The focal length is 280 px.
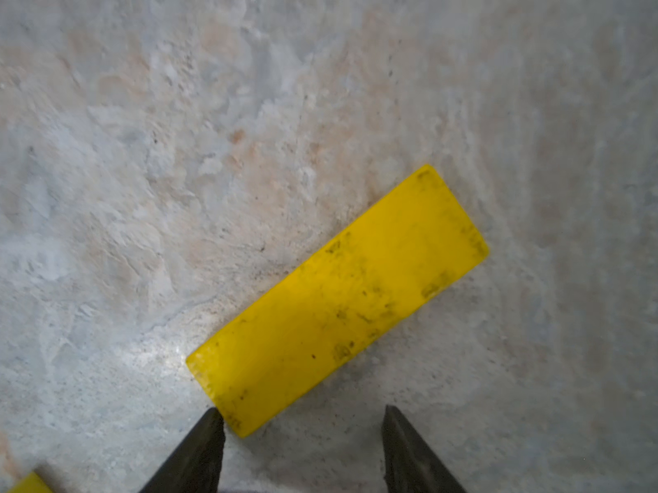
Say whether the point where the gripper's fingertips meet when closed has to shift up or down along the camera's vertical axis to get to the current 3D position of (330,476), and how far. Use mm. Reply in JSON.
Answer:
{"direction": "down", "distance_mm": 23}

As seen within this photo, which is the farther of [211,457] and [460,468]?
[460,468]

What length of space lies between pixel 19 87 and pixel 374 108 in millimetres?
125

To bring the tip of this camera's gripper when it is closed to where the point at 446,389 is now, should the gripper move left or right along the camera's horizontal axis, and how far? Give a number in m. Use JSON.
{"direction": "right", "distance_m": 0.051}

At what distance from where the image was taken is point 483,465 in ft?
0.33

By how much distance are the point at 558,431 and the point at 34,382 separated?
7.64 inches

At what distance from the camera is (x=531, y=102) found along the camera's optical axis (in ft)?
0.32

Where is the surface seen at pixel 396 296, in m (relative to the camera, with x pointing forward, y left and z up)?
(0.082, -0.019, -0.014)

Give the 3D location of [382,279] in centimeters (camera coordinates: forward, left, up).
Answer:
(8.2, -1.5, -0.9)

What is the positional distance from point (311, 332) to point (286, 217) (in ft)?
0.12

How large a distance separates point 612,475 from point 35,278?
217 mm

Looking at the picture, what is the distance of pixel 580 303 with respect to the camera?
0.328 feet

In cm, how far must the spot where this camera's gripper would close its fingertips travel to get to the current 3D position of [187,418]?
4.4

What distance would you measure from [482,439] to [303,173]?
0.11 meters

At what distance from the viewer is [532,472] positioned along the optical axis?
102 millimetres

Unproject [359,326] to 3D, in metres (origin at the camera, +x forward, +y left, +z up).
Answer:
(0.082, -0.008, -0.022)

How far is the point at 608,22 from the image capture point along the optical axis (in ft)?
0.32

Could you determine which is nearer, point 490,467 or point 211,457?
point 211,457

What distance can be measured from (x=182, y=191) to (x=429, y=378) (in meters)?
0.11

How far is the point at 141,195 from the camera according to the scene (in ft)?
0.30

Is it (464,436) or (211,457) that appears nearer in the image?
(211,457)

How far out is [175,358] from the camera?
9.4 cm

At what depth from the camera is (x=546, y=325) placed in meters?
0.10

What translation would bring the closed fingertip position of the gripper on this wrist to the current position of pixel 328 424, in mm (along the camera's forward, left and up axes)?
(5, -10, -4)

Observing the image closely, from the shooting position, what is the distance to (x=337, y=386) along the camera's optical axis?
96 mm
